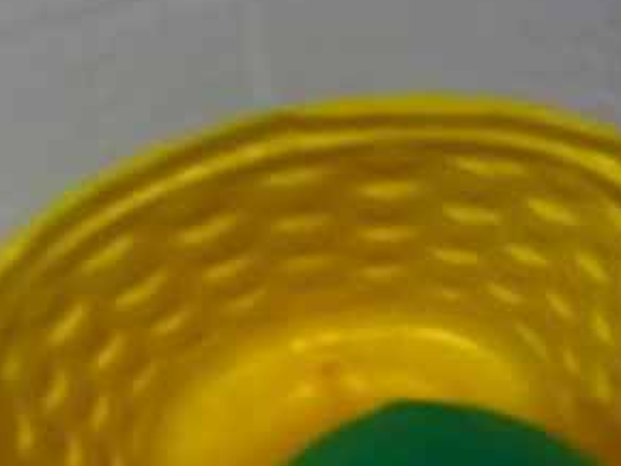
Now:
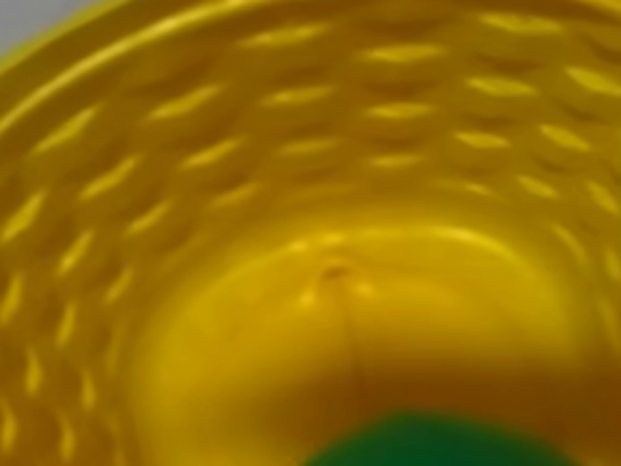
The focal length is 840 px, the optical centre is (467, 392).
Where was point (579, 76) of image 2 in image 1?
[537, 207]
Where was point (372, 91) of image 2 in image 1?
[364, 219]
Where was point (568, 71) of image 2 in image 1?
[529, 203]
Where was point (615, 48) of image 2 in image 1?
[565, 183]
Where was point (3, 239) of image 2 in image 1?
[52, 342]
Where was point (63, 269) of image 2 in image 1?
[99, 365]
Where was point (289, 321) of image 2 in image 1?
[290, 409]
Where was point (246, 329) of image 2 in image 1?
[253, 416]
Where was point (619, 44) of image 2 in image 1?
[568, 180]
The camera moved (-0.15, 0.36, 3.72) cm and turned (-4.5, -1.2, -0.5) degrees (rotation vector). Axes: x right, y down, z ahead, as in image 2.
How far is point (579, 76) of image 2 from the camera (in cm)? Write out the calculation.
In image 1: (537, 207)
Lens distortion: too large to triangulate
Depth ≈ 17.5 cm
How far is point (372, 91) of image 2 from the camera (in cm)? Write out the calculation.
In image 1: (364, 219)
Lens distortion: too large to triangulate
Depth ≈ 18.4 cm
